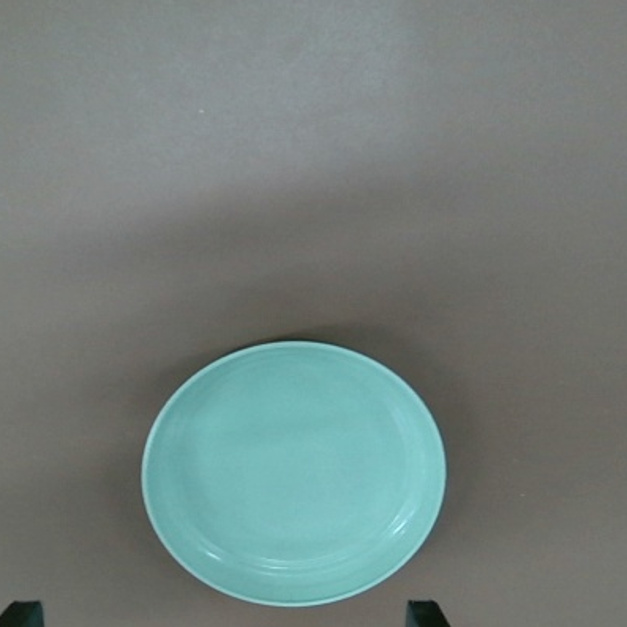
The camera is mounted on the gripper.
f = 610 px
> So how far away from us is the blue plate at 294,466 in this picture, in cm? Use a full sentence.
The z-distance from the camera to the blue plate at 294,466 is 41.7 cm.
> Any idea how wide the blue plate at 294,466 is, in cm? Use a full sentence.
The estimated width of the blue plate at 294,466 is 19.5 cm.
